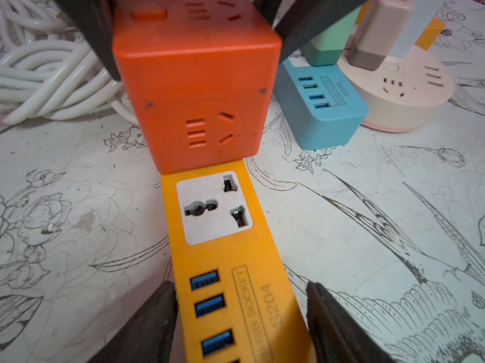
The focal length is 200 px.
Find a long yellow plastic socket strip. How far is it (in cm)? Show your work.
Position in the image: (231, 257)
Opposite edges: (174, 277), (281, 260)
Apparent size = sqrt((281 - 174)^2 + (277 - 260)^2) = 108 px
True size: about 4.6 cm
Distance = focal length * true size / apparent size = 200 * 4.6 / 108 = 8.5 cm
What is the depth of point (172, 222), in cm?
9.4
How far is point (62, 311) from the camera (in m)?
0.104
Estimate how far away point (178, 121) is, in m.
0.080
